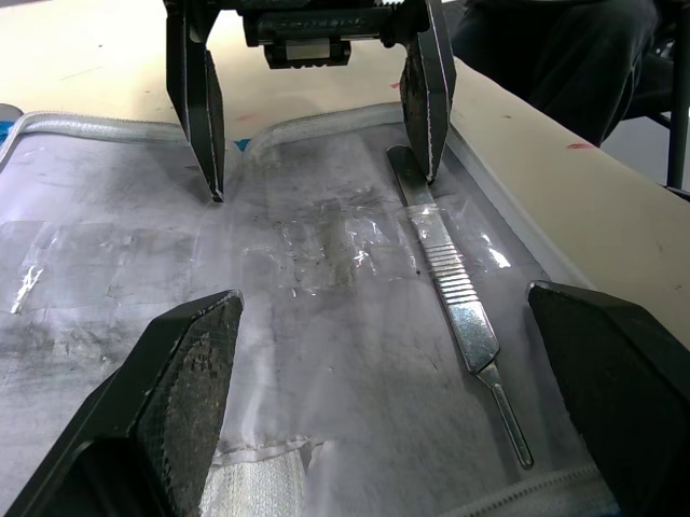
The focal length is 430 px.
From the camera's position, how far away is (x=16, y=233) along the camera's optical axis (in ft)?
0.416

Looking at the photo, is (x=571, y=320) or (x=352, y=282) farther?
(x=352, y=282)

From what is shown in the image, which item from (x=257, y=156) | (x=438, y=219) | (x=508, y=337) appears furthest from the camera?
(x=257, y=156)

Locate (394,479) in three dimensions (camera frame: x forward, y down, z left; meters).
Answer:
(0.079, 0.042, -0.009)

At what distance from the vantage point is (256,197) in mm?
145

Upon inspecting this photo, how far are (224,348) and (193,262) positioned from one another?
45 millimetres

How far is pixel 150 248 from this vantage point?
0.126 metres

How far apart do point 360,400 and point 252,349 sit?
0.028 meters

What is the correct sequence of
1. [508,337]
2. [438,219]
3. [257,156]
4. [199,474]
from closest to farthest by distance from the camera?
[199,474] < [508,337] < [438,219] < [257,156]

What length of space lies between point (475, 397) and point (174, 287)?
0.266 ft

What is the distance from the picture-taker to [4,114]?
20.5 cm

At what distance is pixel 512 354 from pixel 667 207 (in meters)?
0.076

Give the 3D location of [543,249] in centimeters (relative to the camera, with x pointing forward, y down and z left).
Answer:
(11.3, -0.2, -5.3)

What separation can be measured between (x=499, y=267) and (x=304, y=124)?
97mm

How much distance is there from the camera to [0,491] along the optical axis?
7.7 cm

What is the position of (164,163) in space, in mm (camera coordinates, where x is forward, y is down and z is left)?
(160, -36, 69)

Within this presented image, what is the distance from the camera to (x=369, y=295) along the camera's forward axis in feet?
0.361

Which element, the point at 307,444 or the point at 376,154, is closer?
the point at 307,444

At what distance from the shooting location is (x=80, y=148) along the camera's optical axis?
168 mm

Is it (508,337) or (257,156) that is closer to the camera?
(508,337)

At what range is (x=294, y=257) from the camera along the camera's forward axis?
122 mm

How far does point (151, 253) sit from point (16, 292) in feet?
0.113

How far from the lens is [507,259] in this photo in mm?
115
